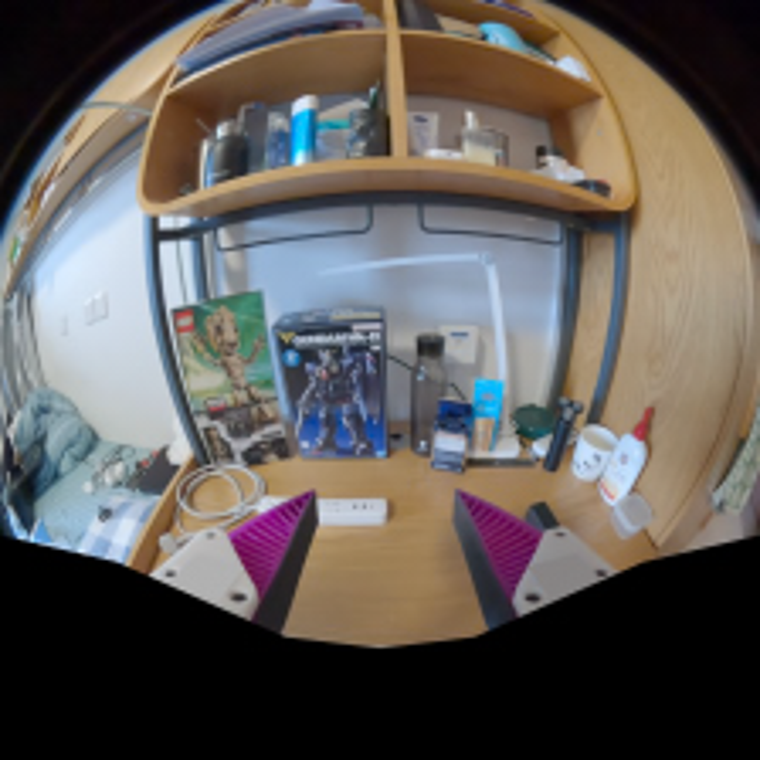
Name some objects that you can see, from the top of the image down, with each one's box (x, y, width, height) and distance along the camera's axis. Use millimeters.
- white desk lamp: [319, 251, 200, 207], 593 mm
- blue robot model box: [271, 305, 116, 153], 516 mm
- dark transparent bottle: [411, 332, 37, 123], 550 mm
- black mini tripod: [543, 397, 41, 75], 470 mm
- small blue box: [431, 400, 41, 72], 527 mm
- white cup: [570, 424, 48, 58], 457 mm
- white power strip: [254, 495, 133, 31], 459 mm

